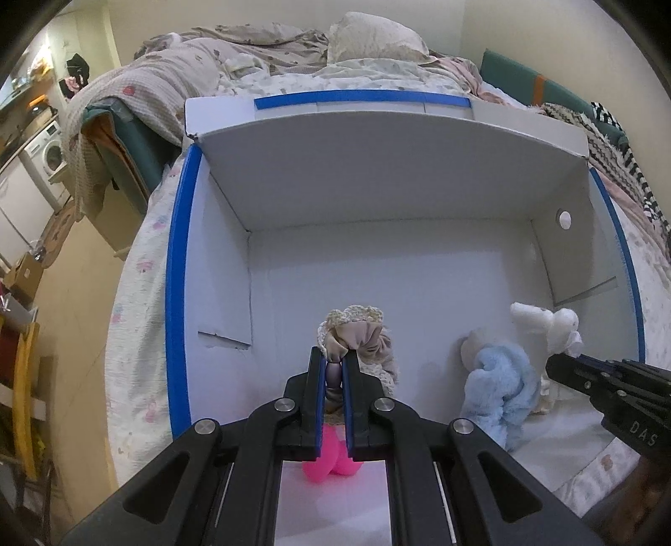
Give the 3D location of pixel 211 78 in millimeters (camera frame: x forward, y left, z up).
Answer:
(516, 361, 615)

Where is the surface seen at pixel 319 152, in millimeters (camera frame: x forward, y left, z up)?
(149, 8, 85)

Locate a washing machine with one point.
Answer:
(48, 156)

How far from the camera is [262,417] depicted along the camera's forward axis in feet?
0.233

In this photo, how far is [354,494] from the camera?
155mm

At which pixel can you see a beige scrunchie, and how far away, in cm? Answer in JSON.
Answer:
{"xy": [356, 336], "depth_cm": 11.6}

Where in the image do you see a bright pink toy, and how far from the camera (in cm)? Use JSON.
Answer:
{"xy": [331, 462], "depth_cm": 14.3}

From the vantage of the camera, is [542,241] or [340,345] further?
[542,241]

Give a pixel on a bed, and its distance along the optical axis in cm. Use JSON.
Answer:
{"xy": [138, 269], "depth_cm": 24.9}

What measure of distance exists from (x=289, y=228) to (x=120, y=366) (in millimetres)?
244

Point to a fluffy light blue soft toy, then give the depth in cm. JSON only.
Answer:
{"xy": [499, 387], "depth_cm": 13.2}

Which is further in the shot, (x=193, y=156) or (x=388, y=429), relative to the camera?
(x=193, y=156)

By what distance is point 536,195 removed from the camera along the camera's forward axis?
0.631 ft

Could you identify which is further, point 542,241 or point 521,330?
point 542,241

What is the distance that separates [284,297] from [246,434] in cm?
16.0

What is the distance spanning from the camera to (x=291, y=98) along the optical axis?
0.961 feet

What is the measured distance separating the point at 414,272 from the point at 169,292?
7.58 inches

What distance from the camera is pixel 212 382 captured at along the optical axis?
12.2 centimetres

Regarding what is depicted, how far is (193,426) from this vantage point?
6.2 cm

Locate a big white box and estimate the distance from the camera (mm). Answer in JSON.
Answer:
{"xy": [378, 269], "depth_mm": 224}

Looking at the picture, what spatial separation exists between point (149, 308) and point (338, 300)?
0.203m

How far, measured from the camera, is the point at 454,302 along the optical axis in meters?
0.215

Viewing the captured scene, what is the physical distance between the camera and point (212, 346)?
13.1 cm
